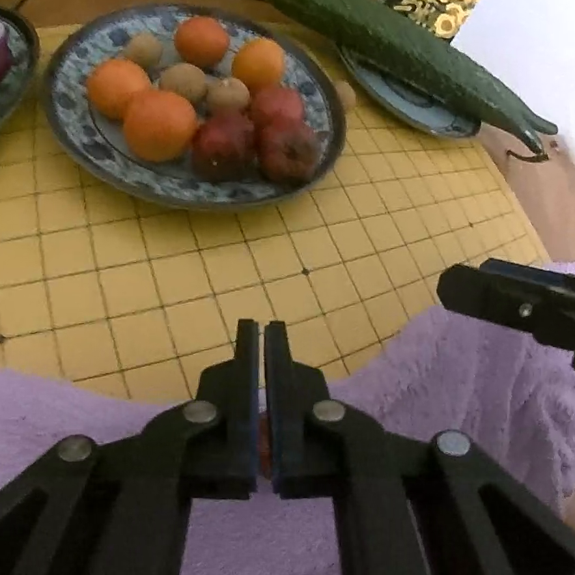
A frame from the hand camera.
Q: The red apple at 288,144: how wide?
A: around 0.030 m
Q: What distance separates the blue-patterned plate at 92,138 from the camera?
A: around 0.187 m
